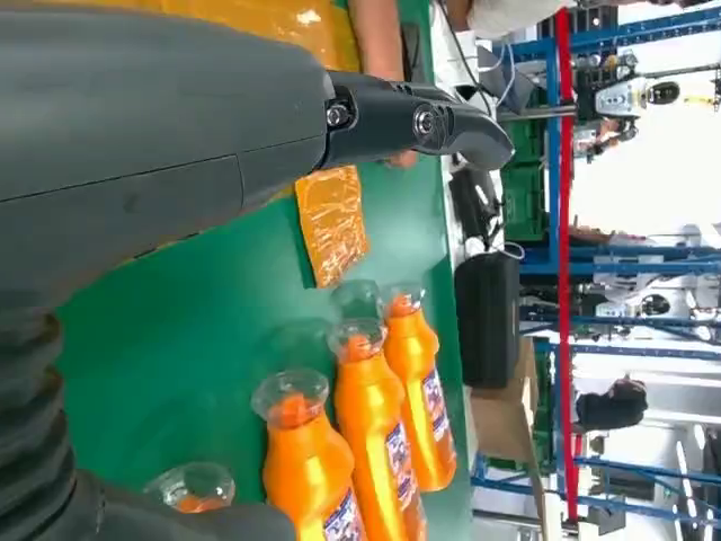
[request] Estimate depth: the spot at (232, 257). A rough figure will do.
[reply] roughly 41 cm
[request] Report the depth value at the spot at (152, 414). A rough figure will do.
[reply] roughly 34 cm
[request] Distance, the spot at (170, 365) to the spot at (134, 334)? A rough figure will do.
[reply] roughly 4 cm
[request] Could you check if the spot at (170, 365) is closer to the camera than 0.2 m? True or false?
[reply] false
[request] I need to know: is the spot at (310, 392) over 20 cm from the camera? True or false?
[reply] true
